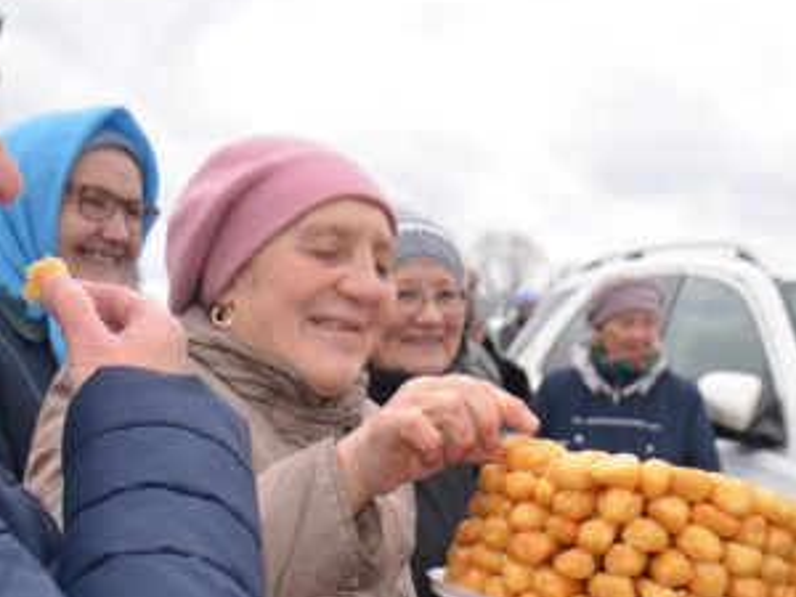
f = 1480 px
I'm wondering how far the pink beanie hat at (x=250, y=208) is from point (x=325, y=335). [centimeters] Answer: 13.0 cm
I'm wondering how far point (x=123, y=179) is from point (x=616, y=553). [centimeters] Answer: 102.4 cm
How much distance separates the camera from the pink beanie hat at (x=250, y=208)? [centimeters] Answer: 127.9 cm
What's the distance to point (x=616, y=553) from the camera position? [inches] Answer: 39.3 in
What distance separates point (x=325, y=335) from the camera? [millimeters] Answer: 1266 mm
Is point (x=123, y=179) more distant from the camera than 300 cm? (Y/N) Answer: N
